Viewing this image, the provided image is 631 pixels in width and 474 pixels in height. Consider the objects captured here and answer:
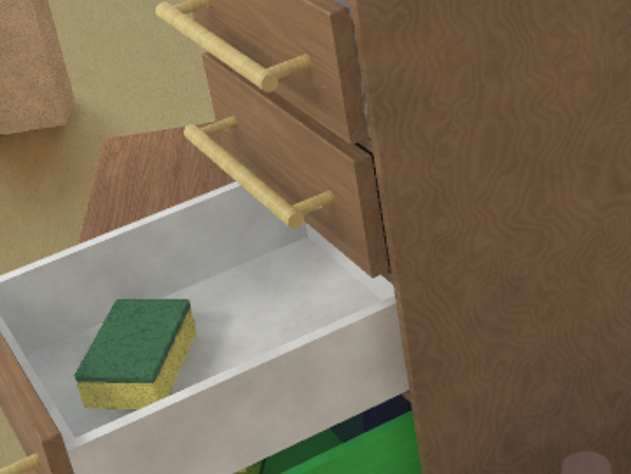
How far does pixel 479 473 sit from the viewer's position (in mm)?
893

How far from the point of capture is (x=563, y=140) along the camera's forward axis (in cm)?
80.6

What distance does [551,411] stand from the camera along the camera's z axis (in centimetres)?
90.3

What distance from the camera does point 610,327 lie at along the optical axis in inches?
35.30

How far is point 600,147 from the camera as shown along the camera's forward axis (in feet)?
2.70

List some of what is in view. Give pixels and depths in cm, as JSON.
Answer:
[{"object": "sponge", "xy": [137, 354], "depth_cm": 86.9}]

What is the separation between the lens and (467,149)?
0.77 m

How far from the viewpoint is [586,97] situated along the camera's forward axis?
80.1 centimetres

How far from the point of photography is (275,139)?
850mm
